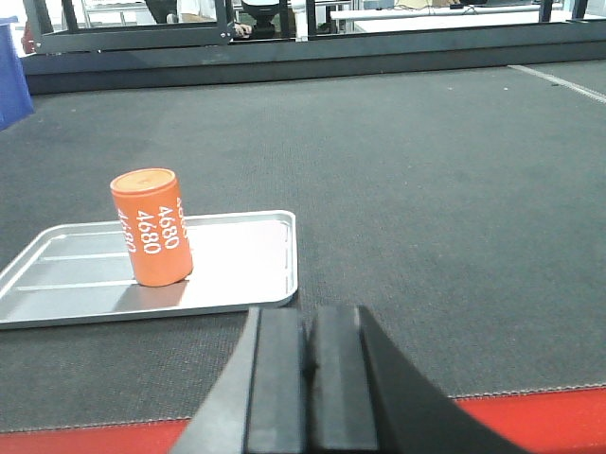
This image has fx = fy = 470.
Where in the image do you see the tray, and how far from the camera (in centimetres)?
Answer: (x=247, y=256), 39.7 cm
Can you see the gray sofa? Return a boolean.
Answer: False
